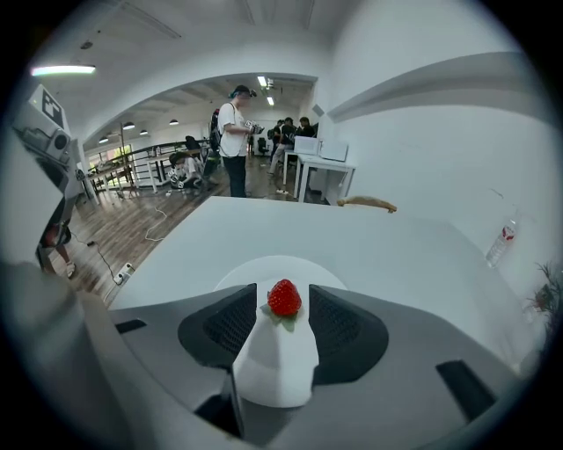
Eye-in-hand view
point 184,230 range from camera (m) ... 0.216
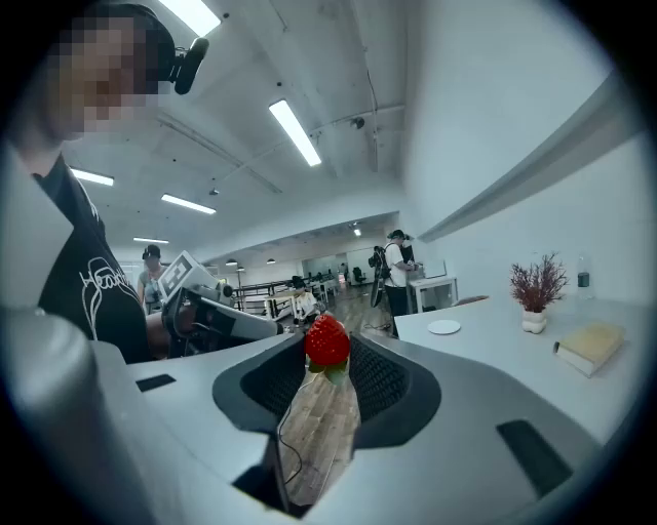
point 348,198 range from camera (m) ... 3.241
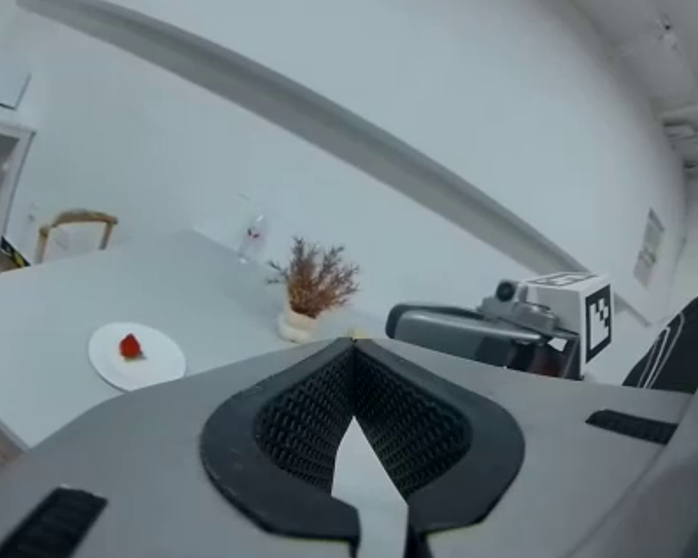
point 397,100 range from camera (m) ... 0.852
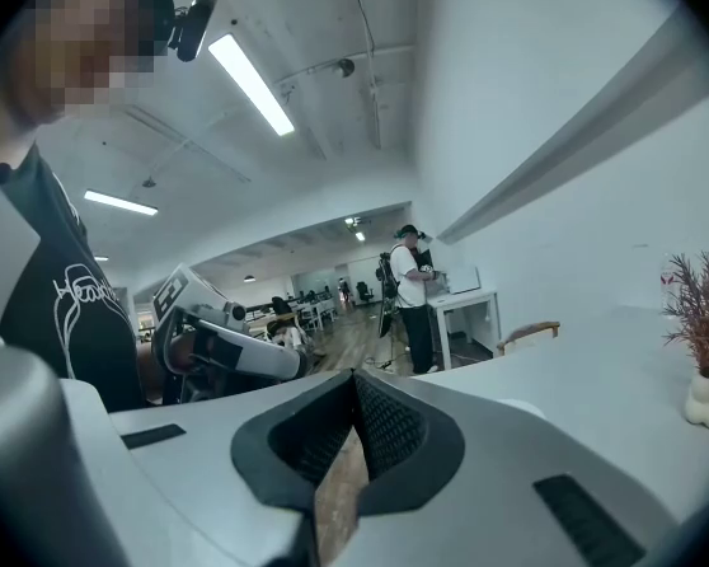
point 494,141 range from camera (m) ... 0.793
